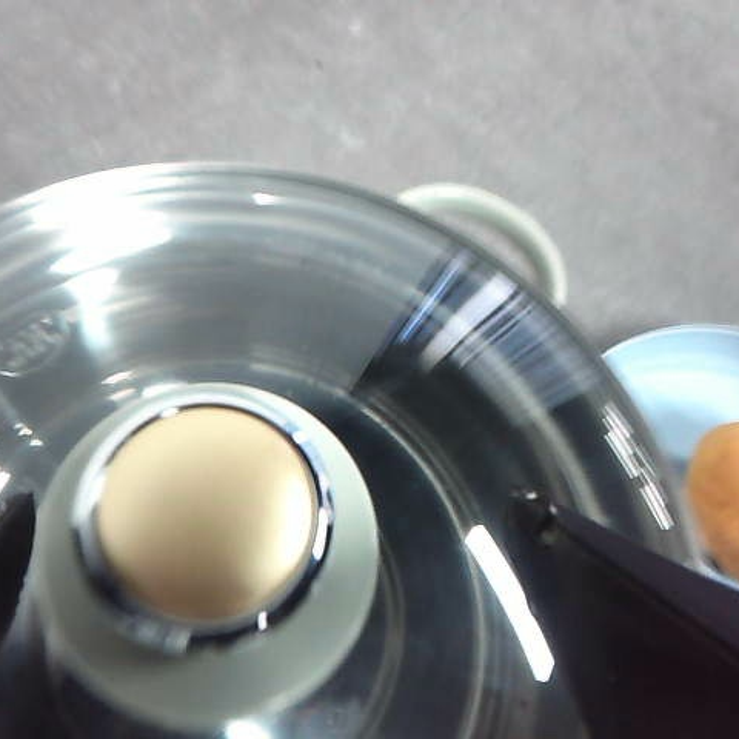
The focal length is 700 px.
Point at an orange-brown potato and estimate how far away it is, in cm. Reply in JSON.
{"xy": [721, 468], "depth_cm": 29.2}
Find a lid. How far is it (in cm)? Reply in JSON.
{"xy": [270, 399], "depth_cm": 13.9}
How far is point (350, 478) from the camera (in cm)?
15.4
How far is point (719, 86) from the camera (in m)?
0.438
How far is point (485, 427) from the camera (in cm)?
22.2
